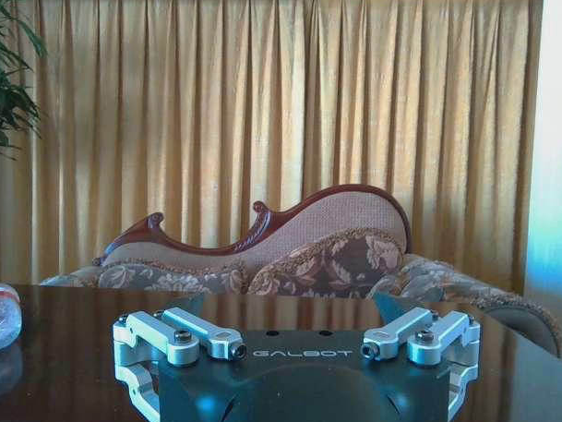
The surface at (x=180, y=134) appears at a camera distance of 8 feet.
The surface at (x=400, y=82) appears at a camera distance of 8 feet.
The surface at (x=378, y=42) appears at a camera distance of 8 feet.
The surface at (x=323, y=73) appears at a camera distance of 8 feet.
The surface at (x=384, y=247) appears at a camera distance of 5 feet.
The surface at (x=377, y=140) appears at a camera distance of 8 feet.
In this image, the depth of the surface at (x=482, y=148) is roughly 8 feet.
